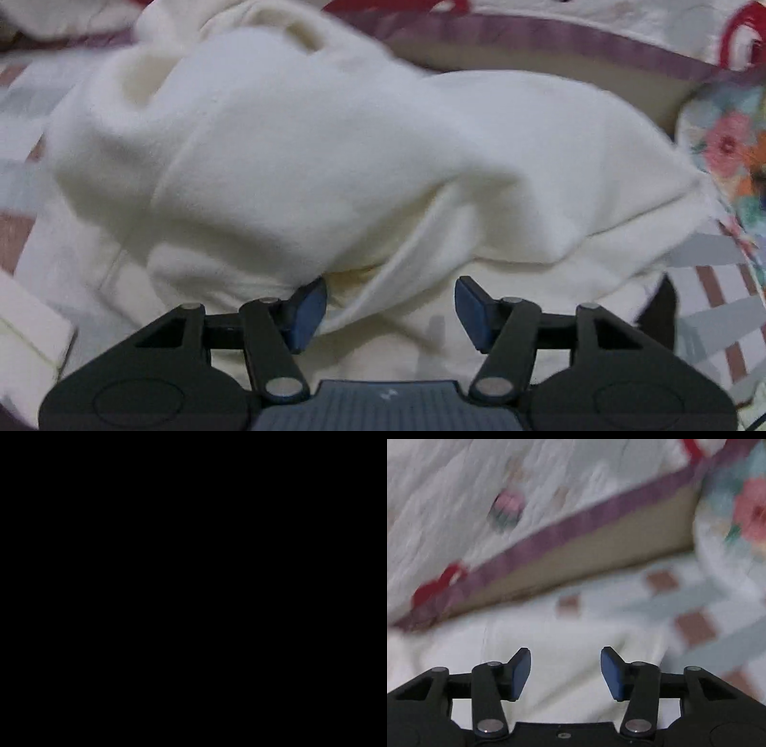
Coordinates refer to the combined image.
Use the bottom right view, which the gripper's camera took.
Q: Going by depth from the camera, is the checked bed sheet seen at (x=734, y=627) the nearer one relative to the spot at pixel (x=622, y=584)?
A: yep
Q: Going by depth from the camera, is the spot at pixel (x=522, y=743) the nearer one relative to the spot at pixel (x=547, y=676)?
A: yep
Q: Going by depth from the camera, is the spot at pixel (x=425, y=600) the nearer one relative to the spot at pixel (x=451, y=530)?
A: nope
Q: does the camera sit more than 22 centimetres from the spot at pixel (x=409, y=533)
A: yep
Q: Distance of the spot at pixel (x=553, y=651) from the lens? Roughly is fine. Say it as you would aloud.
A: thirty-seven centimetres
Q: How much distance lies between the spot at pixel (x=409, y=533) and the checked bed sheet seen at (x=734, y=627), point to point? Roughly is fine. Say it as you would aloud.
A: sixty centimetres
Q: The spot at pixel (x=451, y=530) from the spot at pixel (x=547, y=676), distance? Roughly is fine. Say it as you would aloud.
A: thirty-one centimetres
